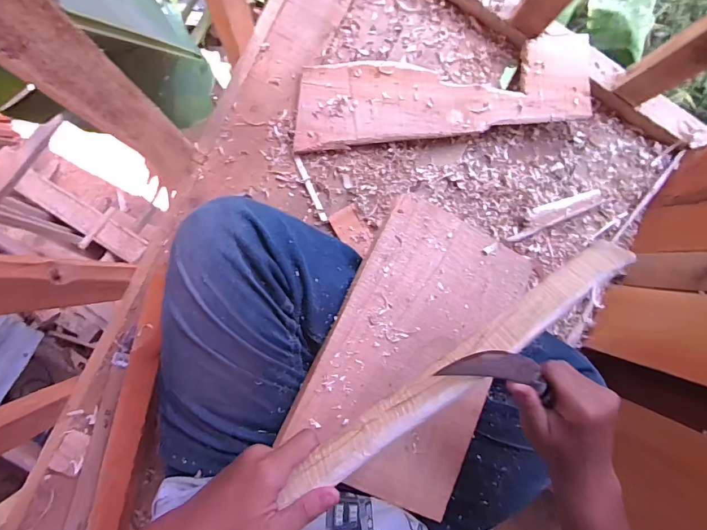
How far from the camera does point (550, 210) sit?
63.3cm

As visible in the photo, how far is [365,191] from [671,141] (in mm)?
532

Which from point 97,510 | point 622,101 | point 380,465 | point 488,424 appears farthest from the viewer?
point 622,101

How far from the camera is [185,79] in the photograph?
1.261m

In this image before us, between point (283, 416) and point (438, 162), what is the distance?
1.468 ft

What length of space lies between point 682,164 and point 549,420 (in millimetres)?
594

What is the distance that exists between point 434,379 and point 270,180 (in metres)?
0.424

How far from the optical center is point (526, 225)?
2.092 feet

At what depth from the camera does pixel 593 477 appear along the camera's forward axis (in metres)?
0.315

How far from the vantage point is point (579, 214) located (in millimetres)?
658

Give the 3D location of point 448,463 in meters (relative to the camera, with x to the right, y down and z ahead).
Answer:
(0.110, 0.229, 0.435)

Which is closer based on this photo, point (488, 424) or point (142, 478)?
point (488, 424)

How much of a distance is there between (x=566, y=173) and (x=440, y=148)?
8.84 inches

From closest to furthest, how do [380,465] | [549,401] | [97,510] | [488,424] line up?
[549,401] < [380,465] < [488,424] < [97,510]

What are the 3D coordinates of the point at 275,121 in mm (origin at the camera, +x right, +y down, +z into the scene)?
(-118, -218, 604)

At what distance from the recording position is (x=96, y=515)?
571 mm

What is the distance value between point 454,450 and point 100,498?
519 mm

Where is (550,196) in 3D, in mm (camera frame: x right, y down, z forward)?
(334, -116, 650)

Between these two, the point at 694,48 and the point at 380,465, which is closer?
the point at 380,465

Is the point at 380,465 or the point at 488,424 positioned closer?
the point at 380,465

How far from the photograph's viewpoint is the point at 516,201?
64.5 centimetres

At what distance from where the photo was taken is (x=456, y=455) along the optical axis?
43.8cm

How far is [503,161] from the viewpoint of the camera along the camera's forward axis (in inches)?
25.42
